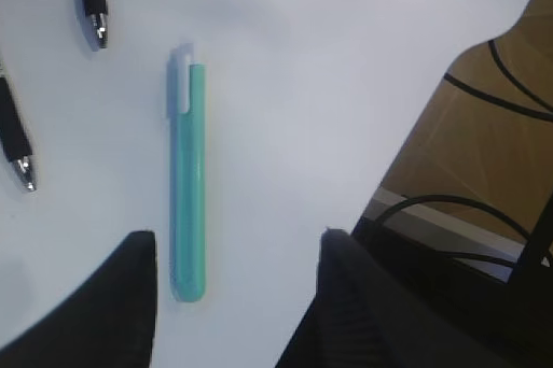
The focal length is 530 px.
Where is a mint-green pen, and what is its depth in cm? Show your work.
Position in the image: (189, 113)
Edges: (188, 44), (188, 300)
Span in the image = 300 - 44 = 256 px
Actual span ~ 12.6 cm
Distance from the camera = focal length * actual span / span in the image = 530 * 12.6 / 256 = 26.1 cm
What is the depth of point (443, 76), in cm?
32.4
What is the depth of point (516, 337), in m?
0.45
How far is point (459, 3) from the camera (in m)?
0.33
